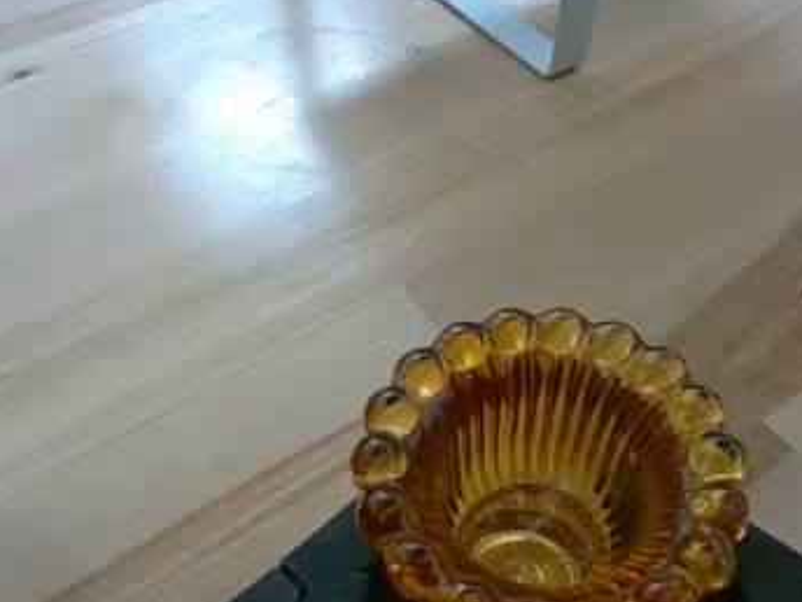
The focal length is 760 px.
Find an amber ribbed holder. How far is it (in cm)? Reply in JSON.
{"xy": [549, 460], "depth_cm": 9.2}
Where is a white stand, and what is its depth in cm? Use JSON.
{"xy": [553, 54], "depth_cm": 25.7}
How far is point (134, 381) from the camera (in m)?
0.189
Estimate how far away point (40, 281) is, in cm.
20.6
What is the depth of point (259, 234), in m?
0.217
